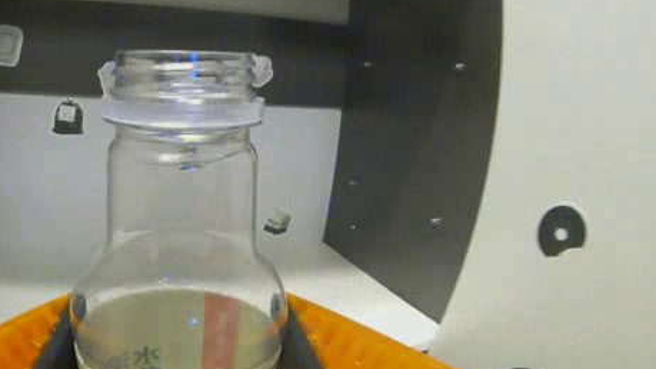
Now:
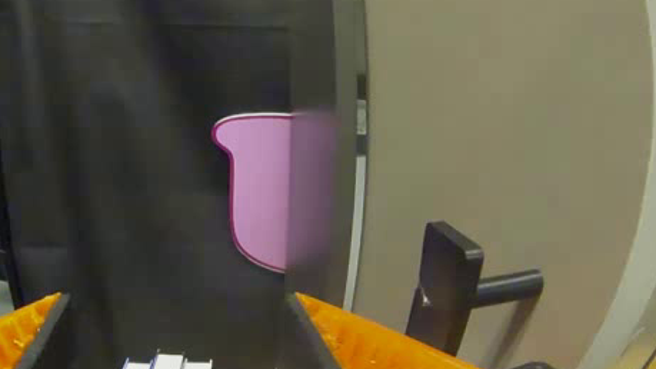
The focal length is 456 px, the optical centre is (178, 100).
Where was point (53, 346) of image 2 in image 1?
on the gripper
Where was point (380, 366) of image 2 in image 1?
on the gripper
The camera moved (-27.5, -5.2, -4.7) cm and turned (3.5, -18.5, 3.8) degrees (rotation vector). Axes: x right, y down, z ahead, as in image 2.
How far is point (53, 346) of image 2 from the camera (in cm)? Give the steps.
In image 1: it moves with the camera, so can't triangulate
Estimated depth ≈ 11.4 cm
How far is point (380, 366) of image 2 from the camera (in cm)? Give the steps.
In image 1: it moves with the camera, so can't triangulate
Estimated depth ≈ 9.0 cm
